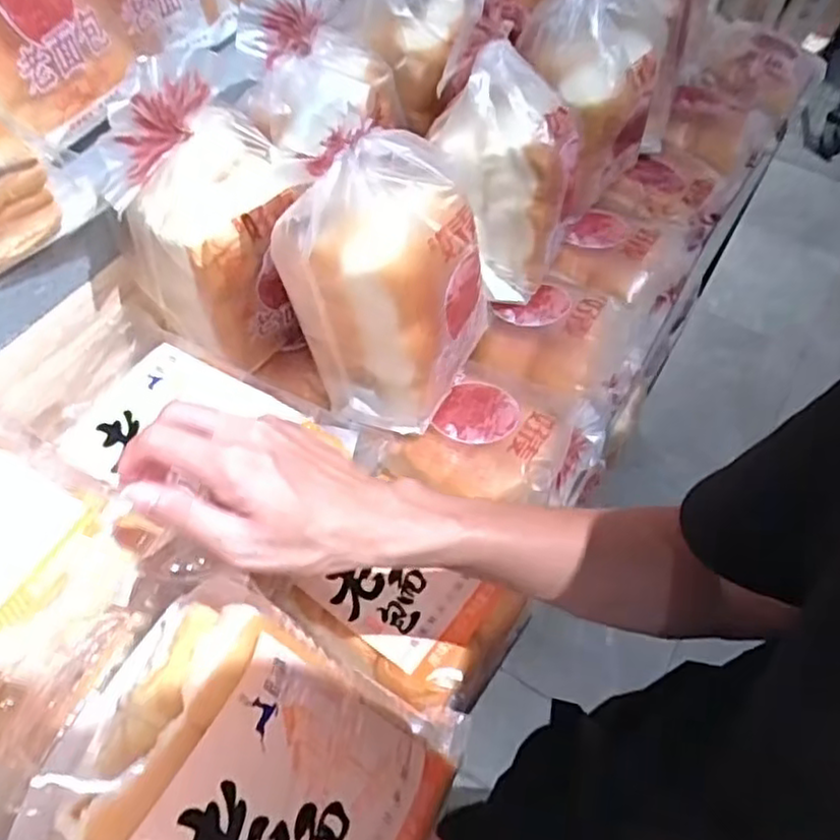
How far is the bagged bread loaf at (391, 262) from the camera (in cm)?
55.5
